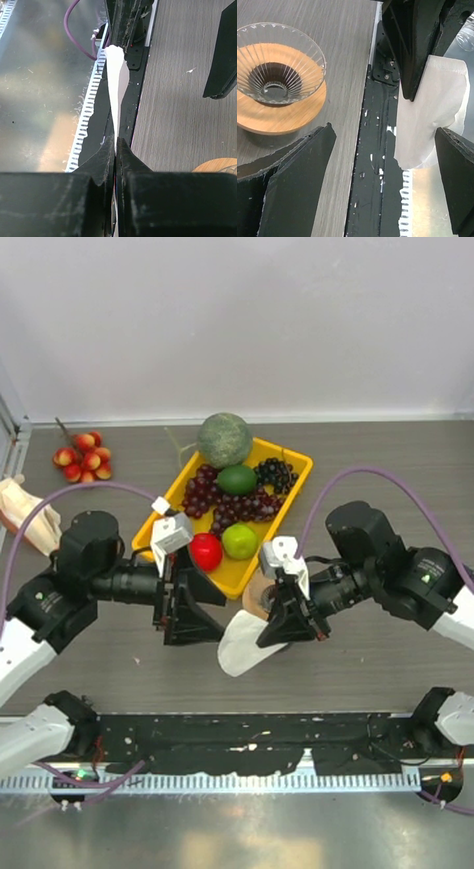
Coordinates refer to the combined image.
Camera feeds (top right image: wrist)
[INFO] the dripper at <273, 59> along-axis offset from the gripper tips: 5 inches
[INFO] the dripper at <273, 59> left or right of hand: left
[INFO] lens-to-filter at <432, 109> distance: 6 inches
